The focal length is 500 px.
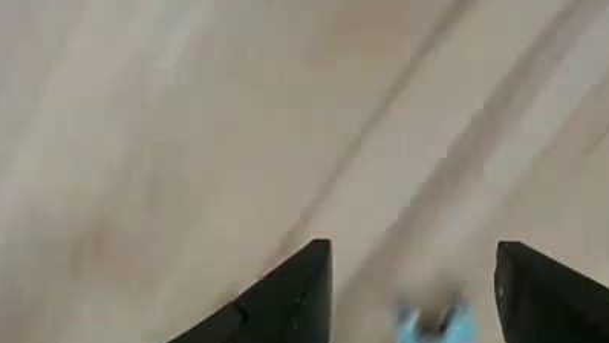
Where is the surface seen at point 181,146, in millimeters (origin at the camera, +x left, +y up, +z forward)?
(61, 13, 261)

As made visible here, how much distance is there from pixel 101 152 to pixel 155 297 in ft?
0.29

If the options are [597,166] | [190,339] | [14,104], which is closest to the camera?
[190,339]

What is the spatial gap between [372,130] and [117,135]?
12.8 centimetres

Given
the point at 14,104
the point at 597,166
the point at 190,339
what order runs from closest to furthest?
the point at 190,339 → the point at 14,104 → the point at 597,166

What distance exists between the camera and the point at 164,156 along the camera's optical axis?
26.3 centimetres

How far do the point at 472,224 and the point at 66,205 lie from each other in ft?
0.73

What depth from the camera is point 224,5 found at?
0.771 ft

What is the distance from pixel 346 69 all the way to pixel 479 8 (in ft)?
0.24

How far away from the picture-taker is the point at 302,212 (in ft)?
0.91

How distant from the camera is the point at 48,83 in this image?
0.809 feet

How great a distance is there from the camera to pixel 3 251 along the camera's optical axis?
27.9 centimetres

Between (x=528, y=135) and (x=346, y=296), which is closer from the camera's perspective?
(x=528, y=135)

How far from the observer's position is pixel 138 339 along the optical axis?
305 millimetres

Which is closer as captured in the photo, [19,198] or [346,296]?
[19,198]

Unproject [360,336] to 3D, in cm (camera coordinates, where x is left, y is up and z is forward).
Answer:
(-3.6, -10.4, 31.3)

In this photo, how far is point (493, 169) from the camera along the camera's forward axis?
27.3 cm

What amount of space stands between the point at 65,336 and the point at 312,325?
0.876ft

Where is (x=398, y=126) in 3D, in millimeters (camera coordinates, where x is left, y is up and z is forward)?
(-51, 24, 261)

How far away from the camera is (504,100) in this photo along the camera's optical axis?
25.7 centimetres

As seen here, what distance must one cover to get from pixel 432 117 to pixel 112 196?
0.565 ft

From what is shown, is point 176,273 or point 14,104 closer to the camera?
point 14,104

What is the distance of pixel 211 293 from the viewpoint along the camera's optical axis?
0.29 metres
